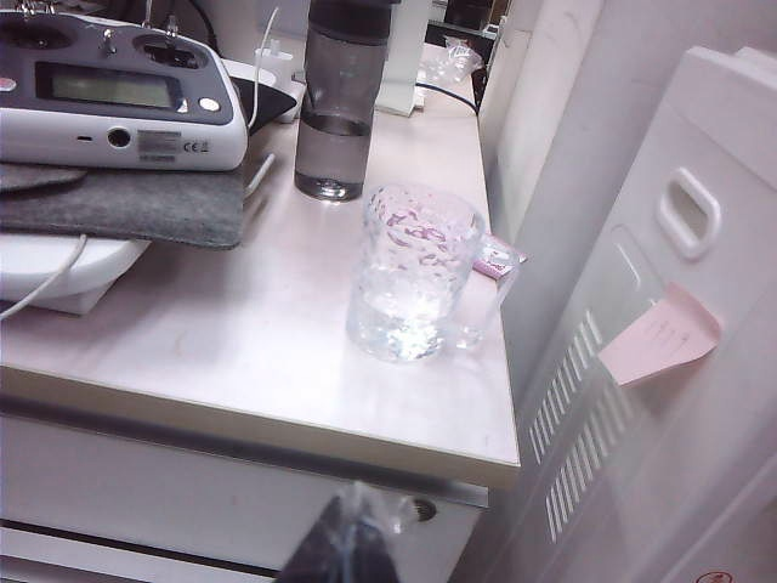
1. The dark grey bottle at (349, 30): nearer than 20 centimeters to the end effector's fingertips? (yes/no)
no
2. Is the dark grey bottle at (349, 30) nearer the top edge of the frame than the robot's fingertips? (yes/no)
yes
